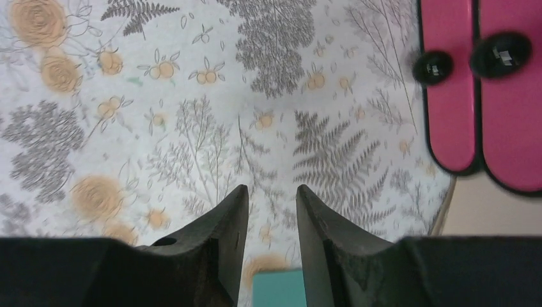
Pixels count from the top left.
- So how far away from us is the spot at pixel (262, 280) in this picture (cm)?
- Maybe 27.4 centimetres.
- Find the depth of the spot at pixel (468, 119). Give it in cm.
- It's about 21.4 centimetres away.
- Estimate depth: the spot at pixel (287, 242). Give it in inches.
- Close to 10.8 inches.
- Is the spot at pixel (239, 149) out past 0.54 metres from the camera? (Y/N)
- N
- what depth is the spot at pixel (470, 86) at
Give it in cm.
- Somewhere near 20.6 centimetres.
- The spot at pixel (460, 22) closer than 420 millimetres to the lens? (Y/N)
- Y
